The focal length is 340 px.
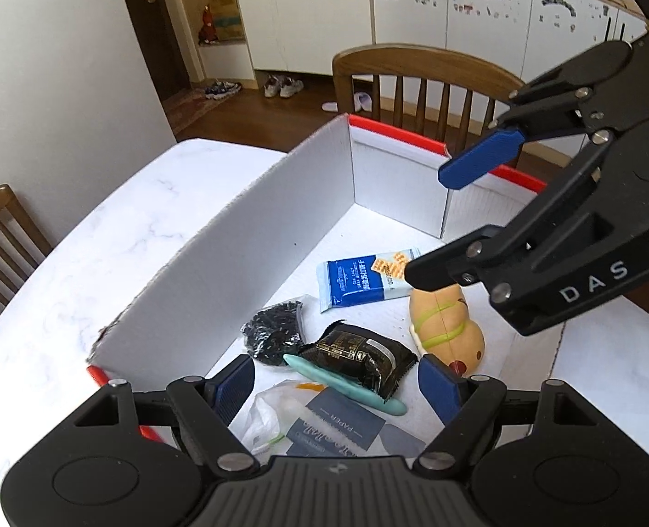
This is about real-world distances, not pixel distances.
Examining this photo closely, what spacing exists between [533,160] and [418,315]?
1788mm

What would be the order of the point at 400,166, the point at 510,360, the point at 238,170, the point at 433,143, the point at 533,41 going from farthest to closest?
the point at 533,41 → the point at 238,170 → the point at 400,166 → the point at 433,143 → the point at 510,360

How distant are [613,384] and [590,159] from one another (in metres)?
0.249

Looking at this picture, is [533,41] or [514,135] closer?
[514,135]

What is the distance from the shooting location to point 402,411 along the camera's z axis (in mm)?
219

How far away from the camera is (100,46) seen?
739mm

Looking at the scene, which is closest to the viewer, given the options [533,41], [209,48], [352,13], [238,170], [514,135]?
[514,135]

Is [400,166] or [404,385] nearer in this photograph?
[404,385]

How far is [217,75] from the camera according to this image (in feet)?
8.188

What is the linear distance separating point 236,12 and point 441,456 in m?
2.673

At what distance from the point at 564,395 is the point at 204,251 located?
20.8cm

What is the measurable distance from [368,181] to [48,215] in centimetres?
105.7

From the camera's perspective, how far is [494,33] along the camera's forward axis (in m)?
1.218

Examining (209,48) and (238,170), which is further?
(209,48)

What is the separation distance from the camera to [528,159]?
155.2 cm

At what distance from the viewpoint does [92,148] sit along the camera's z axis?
0.894 meters

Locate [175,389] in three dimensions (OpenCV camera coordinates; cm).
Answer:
(-4.4, 3.7, 9.0)

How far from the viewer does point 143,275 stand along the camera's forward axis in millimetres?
340

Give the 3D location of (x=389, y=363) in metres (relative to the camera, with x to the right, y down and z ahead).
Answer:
(0.043, 0.067, 0.220)

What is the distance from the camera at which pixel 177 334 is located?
0.715 ft

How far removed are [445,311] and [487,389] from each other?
5.53 inches

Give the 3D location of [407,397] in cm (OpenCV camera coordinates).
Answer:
(6.0, 9.8, 23.2)

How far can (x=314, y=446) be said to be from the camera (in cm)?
16.5
